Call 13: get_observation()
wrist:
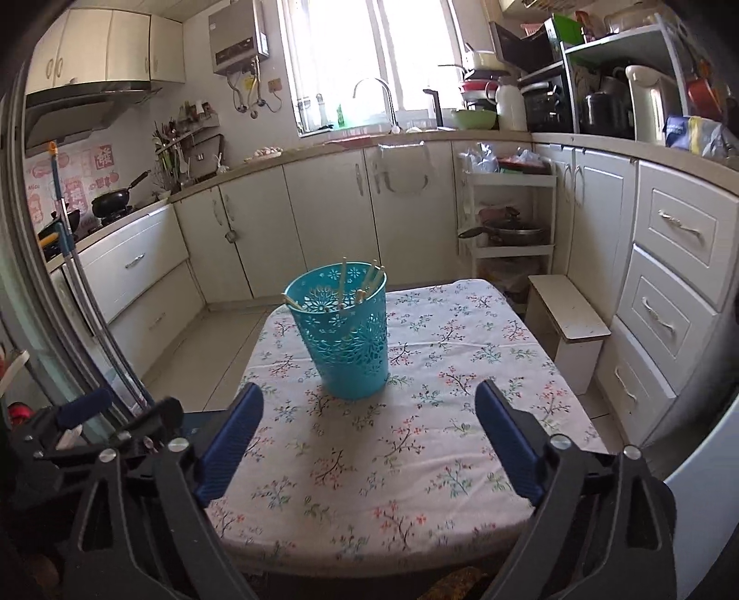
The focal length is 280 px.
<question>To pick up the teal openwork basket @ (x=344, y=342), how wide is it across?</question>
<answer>I'd estimate 111 mm.</answer>
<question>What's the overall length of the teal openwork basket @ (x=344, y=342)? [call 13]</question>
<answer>It measures roughly 194 mm.</answer>
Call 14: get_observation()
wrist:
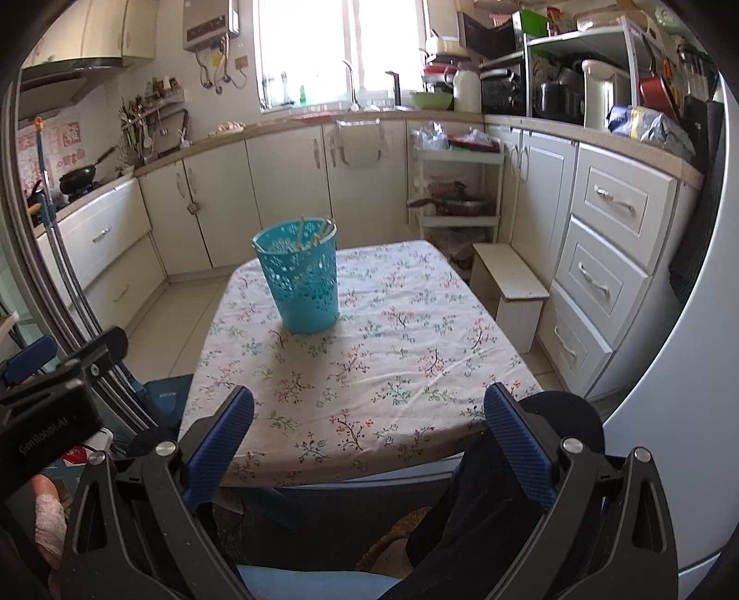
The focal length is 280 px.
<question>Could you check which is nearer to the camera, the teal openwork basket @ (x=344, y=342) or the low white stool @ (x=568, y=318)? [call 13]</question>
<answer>The teal openwork basket is closer.</answer>
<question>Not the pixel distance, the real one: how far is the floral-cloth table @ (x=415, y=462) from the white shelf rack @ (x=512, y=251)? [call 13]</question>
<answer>The distance is about 940 mm.</answer>
